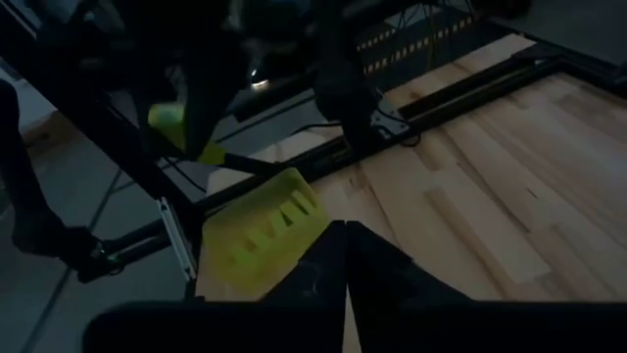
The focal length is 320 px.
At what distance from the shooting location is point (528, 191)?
0.42 m

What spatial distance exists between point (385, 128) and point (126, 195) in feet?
9.25

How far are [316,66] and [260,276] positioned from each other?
34.3 centimetres

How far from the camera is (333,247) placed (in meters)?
0.08

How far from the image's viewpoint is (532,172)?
439mm

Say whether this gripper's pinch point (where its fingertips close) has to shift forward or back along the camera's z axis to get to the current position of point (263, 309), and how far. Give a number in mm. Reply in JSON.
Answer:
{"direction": "back", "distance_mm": 75}

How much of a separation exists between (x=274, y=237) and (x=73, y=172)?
14.042 feet

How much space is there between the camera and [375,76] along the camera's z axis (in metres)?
2.60

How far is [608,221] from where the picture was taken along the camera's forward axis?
14.04 inches

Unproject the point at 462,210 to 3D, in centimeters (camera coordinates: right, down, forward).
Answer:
(20.3, 4.5, 43.9)

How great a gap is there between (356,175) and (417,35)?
2.73 metres

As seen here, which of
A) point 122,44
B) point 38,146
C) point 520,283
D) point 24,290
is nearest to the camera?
point 122,44

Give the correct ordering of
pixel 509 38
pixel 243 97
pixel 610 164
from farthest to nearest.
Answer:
pixel 243 97 → pixel 509 38 → pixel 610 164

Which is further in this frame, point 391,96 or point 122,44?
point 391,96

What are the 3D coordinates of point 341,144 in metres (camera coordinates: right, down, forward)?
(0.050, -0.065, 0.625)

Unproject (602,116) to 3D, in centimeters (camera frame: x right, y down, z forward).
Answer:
(41.7, -9.0, 45.8)

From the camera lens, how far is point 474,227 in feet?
1.36

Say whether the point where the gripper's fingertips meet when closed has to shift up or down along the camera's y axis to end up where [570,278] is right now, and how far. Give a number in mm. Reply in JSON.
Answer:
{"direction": "down", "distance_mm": 88}

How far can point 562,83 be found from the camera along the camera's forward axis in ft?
1.75

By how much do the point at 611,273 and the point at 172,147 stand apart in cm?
43.2

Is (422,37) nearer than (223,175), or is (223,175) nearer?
(223,175)

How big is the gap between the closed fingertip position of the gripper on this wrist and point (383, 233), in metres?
0.37

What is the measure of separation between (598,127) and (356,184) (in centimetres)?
35.7

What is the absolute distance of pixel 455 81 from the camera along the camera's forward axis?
0.65 metres

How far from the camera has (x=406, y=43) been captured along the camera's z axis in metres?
2.82

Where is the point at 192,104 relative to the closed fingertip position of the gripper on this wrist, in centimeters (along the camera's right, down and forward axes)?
(-9.4, -6.8, 10.6)
